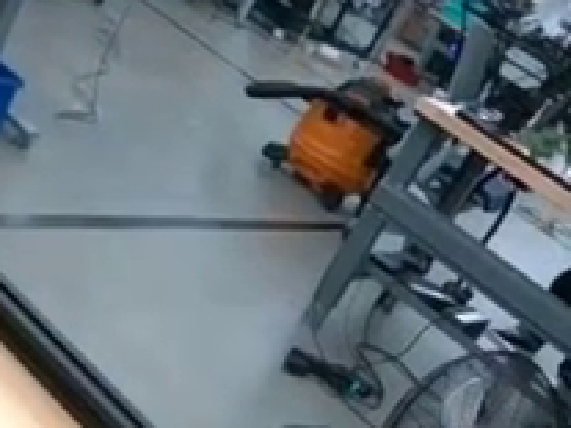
Which has the lower depth value, the spot at pixel x=202, y=249 or the spot at pixel x=260, y=28?
the spot at pixel x=202, y=249
What's the depth of the spot at pixel x=519, y=299 in this frame? I need it in metres.
2.33 m
If you stretched a string from the spot at pixel x=260, y=28 straight to the spot at pixel x=395, y=26, how long would it be? I need it in metres.
0.83 m
Which one's nearer, the spot at pixel x=395, y=26 or the spot at pixel x=434, y=313?
the spot at pixel x=434, y=313
In this picture, how far from the camera is the spot at pixel x=348, y=183? I need it in metres.
3.78 m
Calculate the distance from the spot at pixel x=434, y=313 to the spot at pixel x=519, y=299. I need it in metres.
0.39 m
If I'm looking through this camera, how far away is the spot at pixel x=42, y=144? I need it in metres.
2.92 m
